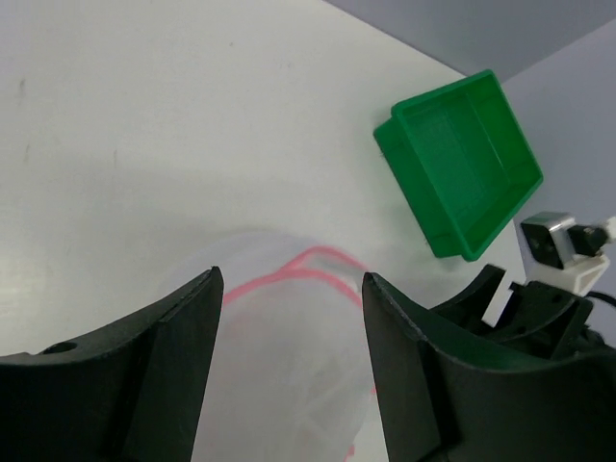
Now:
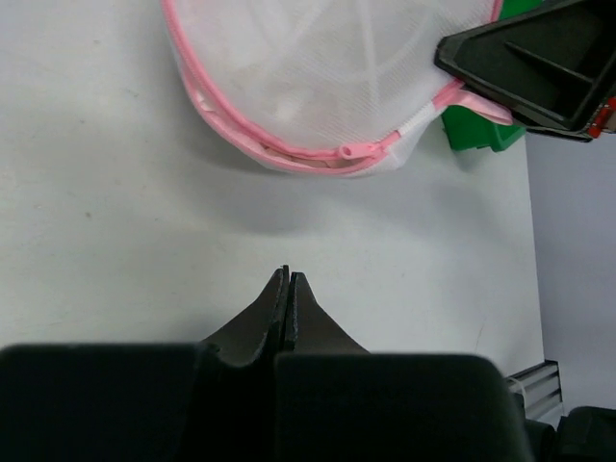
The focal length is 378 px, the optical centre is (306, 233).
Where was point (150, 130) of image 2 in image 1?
hidden
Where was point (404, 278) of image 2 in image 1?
hidden
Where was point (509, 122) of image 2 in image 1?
moved
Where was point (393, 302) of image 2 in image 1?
hidden
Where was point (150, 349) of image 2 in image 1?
on the gripper
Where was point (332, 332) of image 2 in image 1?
on the gripper
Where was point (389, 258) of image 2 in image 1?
hidden
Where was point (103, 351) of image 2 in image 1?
on the gripper
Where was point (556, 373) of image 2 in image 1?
hidden
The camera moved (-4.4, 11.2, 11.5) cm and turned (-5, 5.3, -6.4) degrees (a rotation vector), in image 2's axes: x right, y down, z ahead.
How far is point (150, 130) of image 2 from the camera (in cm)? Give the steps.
Same point in image 1: hidden, so can't triangulate
Depth ≈ 22.5 cm
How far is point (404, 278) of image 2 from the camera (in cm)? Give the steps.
Same point in image 1: hidden, so can't triangulate
Depth ≈ 38.1 cm
